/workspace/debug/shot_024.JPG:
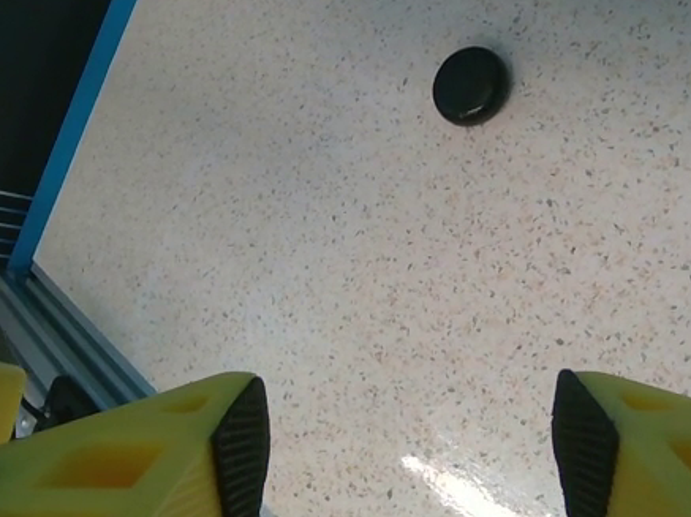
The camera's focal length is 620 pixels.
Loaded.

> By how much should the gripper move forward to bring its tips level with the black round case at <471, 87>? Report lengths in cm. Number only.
28.5
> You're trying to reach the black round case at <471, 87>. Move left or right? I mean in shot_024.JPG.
right
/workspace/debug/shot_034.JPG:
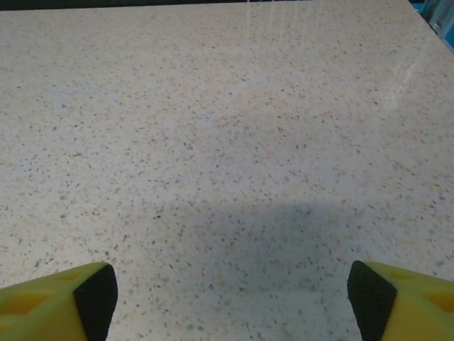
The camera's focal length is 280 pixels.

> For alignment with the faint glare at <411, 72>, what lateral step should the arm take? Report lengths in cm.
right 19.9
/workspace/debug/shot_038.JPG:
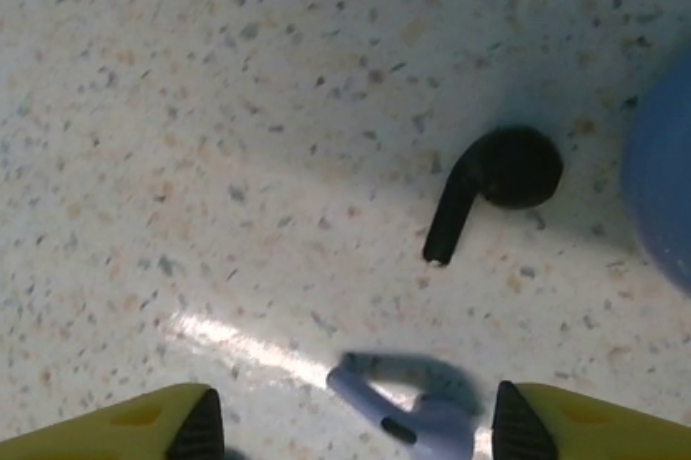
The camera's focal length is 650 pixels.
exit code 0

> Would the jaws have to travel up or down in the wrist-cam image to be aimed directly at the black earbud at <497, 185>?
up
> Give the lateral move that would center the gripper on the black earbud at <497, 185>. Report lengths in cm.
right 2.5
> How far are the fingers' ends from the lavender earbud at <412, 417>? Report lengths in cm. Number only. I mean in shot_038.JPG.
3.9
